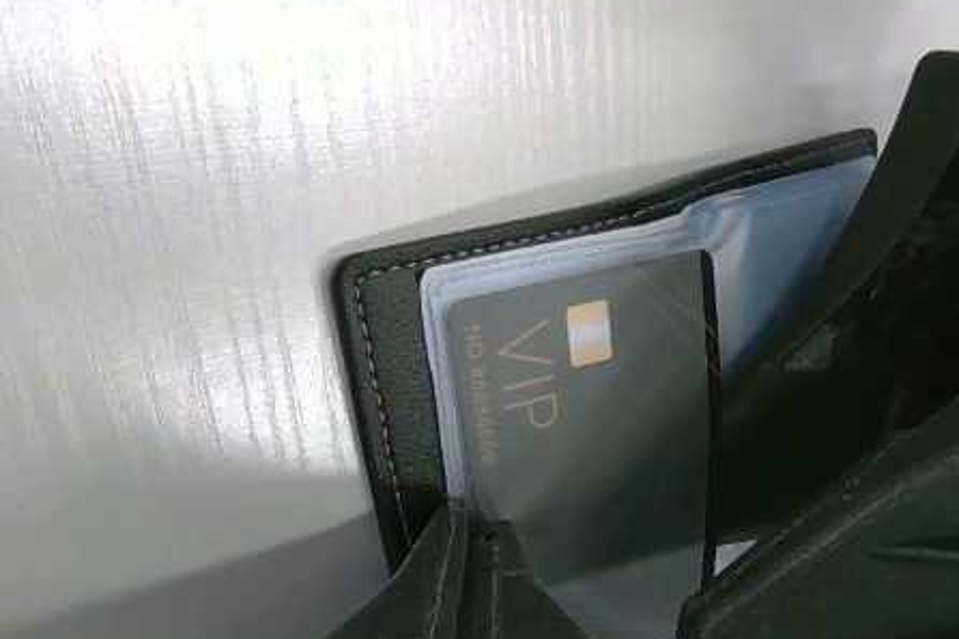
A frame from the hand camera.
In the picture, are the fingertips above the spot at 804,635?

yes

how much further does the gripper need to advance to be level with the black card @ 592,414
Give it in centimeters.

2.0 cm

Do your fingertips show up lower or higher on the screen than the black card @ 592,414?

lower

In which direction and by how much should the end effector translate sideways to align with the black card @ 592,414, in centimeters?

right 1.9 cm

